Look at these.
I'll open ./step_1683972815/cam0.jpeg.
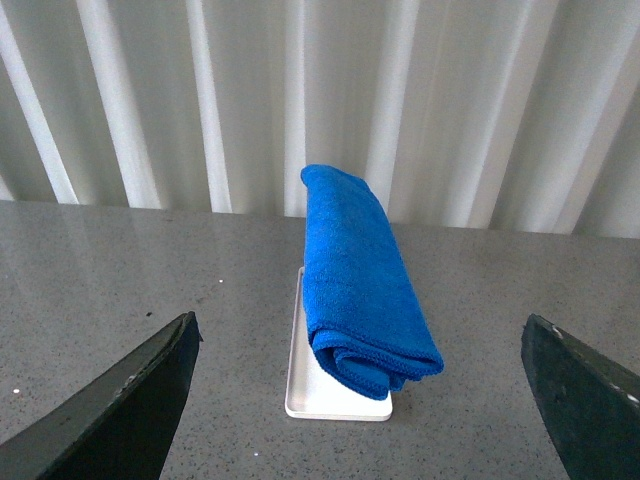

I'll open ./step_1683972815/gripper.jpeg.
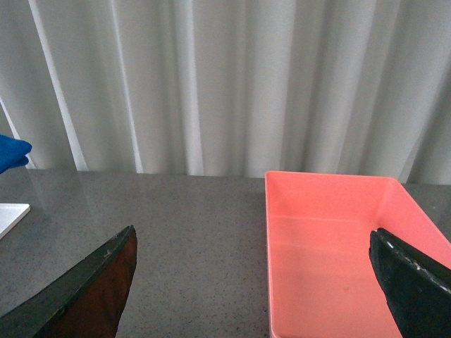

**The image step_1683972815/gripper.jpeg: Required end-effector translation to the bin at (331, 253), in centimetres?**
17.3 to the right, then 29.3 down, then 27.1 forward

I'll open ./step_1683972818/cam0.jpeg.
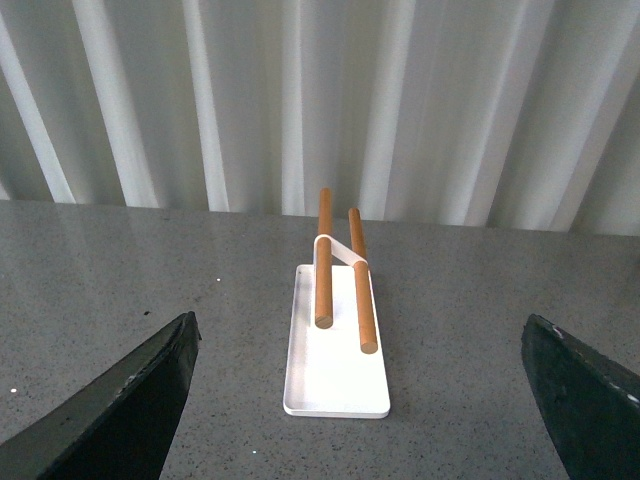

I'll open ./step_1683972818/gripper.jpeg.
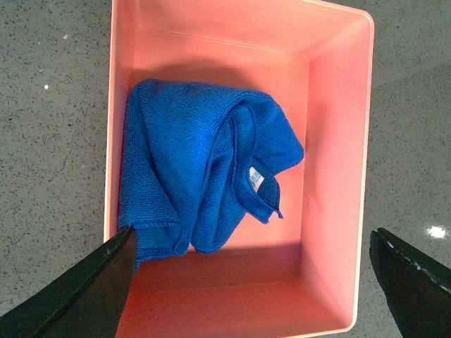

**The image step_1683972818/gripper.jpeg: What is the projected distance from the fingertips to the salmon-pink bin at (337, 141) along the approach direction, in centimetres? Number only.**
20.0

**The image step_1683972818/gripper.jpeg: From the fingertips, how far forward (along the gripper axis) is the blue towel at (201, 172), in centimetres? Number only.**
15.0

